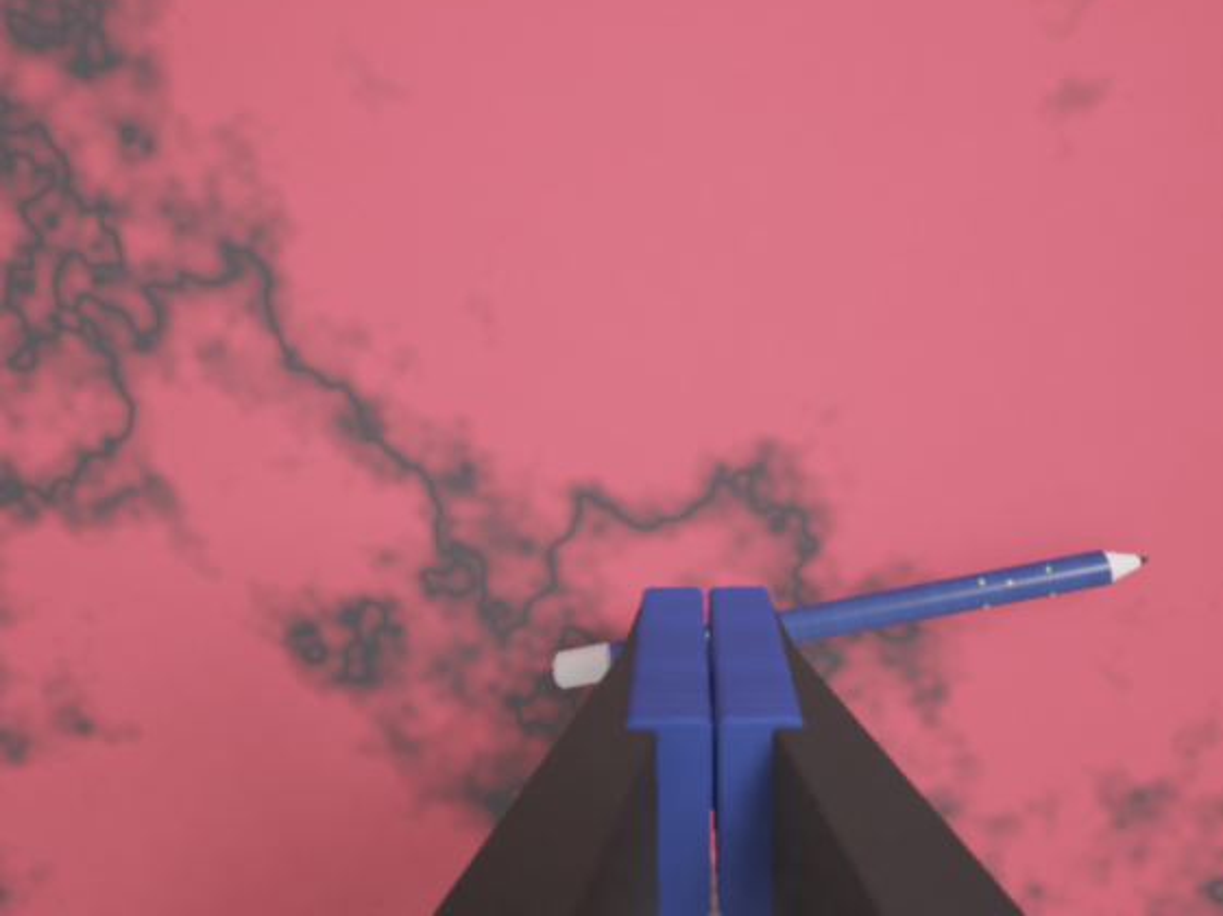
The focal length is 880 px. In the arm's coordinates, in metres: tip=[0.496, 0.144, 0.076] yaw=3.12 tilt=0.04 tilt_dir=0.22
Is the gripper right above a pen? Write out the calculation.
Pen: at (903, 605)
Spot straight below the gripper: (708, 570)
Gap right in the picture ≈ 0.038 m
Gap up in the picture ≈ -0.004 m
Picture right, in the arm's axes = (cos(yaw), sin(yaw)) = (cos(3.12), sin(3.12)) = (-1.000, 0.022)
Picture up, in the arm's axes = (-sin(yaw), cos(yaw)) = (-0.022, -1.000)
Move = gap right × picture right + gap up × picture up = 0.038 × (-1.000, 0.022) + (-0.004) × (-0.022, -1.000) = (-0.038, 0.005) m
Goal = tip + move = (0.496, 0.144) + (-0.038, 0.005) = (0.458, 0.149) m
Distance to move = √((-0.038)² + 0.005²) = 0.038 m
Lined up (within 0.02 m)? 0.038 ≥ 0.02, so no
